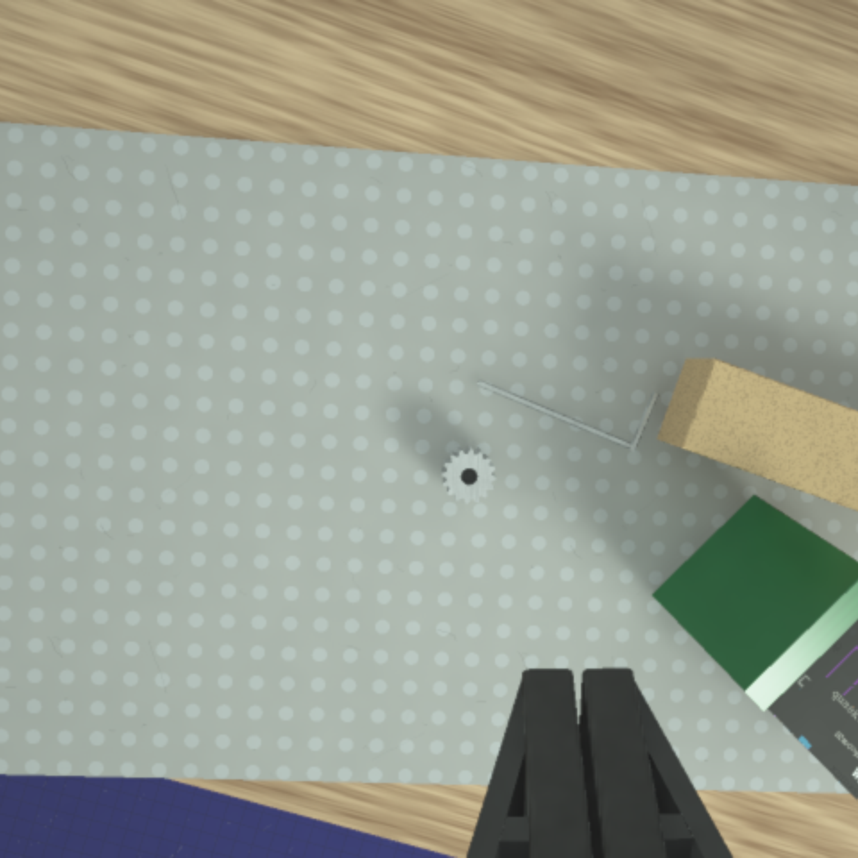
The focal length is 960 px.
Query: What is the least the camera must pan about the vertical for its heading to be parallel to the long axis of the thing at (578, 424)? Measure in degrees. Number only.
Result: 66
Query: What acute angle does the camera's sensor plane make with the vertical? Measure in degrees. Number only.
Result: 86
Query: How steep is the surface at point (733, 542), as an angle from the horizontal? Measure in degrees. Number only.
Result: 73
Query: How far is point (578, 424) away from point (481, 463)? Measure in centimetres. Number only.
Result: 5.5
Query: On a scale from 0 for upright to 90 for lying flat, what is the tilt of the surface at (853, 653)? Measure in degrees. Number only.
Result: 90
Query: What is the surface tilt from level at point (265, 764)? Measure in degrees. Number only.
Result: 0
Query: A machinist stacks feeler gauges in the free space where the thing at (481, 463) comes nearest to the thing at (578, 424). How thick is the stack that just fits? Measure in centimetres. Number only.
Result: 2.8
